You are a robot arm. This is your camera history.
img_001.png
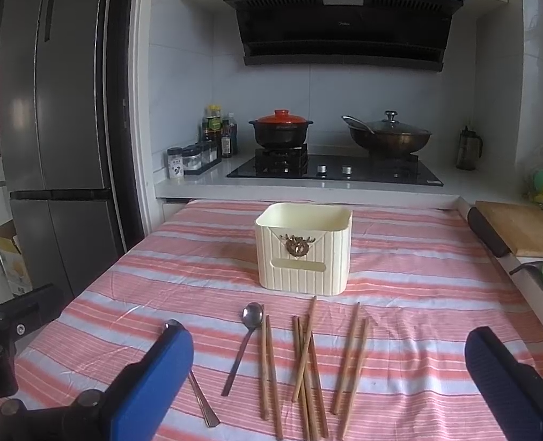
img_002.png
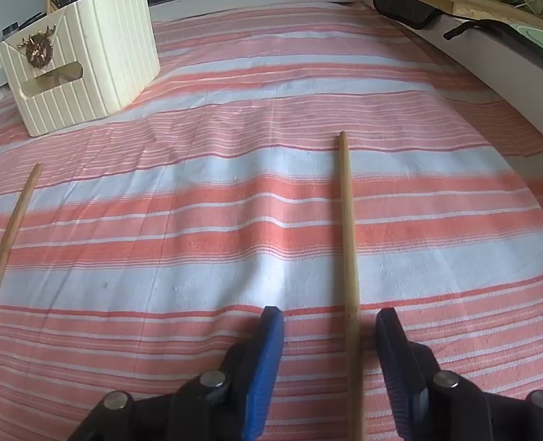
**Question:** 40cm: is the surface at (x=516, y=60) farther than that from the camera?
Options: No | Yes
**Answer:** No

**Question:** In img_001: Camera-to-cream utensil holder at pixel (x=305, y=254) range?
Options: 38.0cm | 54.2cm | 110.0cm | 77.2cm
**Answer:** 54.2cm

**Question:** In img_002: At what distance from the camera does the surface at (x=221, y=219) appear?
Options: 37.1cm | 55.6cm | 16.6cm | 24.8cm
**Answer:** 16.6cm

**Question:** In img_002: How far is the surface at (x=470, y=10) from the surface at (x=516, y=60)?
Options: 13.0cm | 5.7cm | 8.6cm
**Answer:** 13.0cm

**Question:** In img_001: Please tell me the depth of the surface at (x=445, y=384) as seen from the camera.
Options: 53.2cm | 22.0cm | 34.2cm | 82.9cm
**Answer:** 34.2cm

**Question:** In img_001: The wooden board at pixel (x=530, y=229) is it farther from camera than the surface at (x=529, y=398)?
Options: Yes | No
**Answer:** Yes

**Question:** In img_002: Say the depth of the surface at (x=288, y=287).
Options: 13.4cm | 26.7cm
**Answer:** 13.4cm

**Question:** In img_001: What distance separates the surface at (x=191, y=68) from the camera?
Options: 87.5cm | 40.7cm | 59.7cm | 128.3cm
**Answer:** 128.3cm

